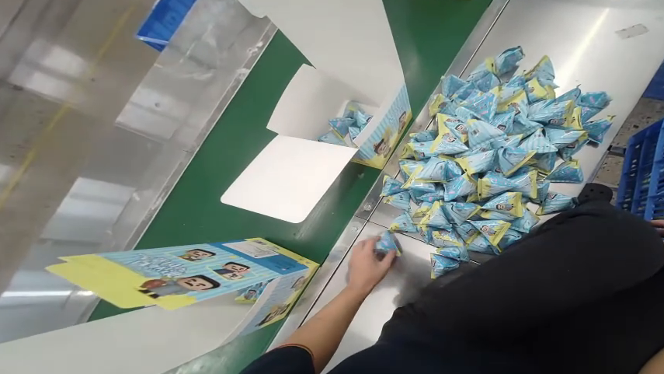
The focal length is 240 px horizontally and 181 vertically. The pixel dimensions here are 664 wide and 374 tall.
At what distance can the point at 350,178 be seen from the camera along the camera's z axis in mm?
655

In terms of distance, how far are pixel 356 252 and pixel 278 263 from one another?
0.619ft

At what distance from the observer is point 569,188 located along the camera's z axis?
404 mm

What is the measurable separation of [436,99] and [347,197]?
0.381 m

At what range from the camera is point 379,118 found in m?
0.496

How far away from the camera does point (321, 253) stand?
25.69 inches

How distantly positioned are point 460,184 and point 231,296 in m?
0.650

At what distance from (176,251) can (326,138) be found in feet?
1.446

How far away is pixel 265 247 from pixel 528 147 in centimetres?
65.7

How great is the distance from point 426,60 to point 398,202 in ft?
2.485

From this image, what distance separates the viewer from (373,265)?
0.455 m

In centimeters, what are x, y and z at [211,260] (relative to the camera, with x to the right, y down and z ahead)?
(-21.5, 18.3, 50.9)

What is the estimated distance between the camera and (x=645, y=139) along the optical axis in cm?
46.9

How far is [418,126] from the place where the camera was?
61.3cm

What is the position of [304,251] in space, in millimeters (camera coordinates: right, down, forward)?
(-74, 235, 696)

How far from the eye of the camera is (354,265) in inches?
18.25

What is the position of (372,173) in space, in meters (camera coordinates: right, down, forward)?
(0.103, -0.048, 0.630)

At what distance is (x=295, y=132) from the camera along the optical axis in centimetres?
59.6
